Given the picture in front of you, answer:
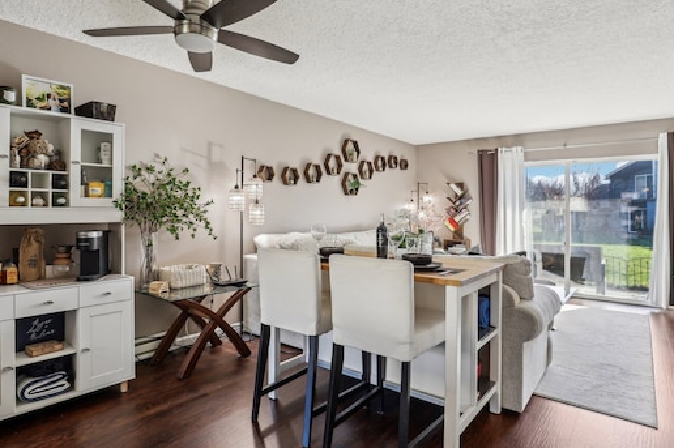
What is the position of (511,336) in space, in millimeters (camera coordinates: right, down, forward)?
(1122, 724, 2615)

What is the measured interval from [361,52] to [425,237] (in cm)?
163

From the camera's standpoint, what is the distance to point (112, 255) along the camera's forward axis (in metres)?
2.93

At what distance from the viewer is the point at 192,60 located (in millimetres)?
2490

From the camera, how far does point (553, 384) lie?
3.04m

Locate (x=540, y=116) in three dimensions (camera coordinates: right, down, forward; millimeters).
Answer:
(2635, -1396, 5247)

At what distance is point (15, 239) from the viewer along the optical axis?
267 centimetres

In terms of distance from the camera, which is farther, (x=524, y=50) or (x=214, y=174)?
(x=214, y=174)

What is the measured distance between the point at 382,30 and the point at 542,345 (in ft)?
8.50

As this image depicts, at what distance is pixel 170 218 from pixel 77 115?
1.01m

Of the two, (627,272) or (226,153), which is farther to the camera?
(627,272)

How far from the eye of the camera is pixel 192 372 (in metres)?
3.10

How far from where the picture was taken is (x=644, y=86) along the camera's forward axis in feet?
13.1

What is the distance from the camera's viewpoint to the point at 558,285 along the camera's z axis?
630 cm

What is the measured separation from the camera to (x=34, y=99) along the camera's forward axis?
2553 millimetres

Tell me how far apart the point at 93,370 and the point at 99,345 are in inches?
6.2

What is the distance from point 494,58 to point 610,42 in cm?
78

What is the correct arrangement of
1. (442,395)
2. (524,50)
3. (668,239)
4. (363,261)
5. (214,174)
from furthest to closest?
(668,239), (214,174), (524,50), (442,395), (363,261)

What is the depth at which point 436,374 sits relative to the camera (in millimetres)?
2530

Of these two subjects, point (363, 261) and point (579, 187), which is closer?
point (363, 261)

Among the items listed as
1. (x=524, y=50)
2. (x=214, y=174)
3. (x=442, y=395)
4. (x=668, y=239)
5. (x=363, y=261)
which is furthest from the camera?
(x=668, y=239)

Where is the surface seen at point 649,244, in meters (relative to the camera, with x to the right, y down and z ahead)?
(4.30, 0.28, 5.62)

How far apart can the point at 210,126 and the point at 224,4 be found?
2.09 meters
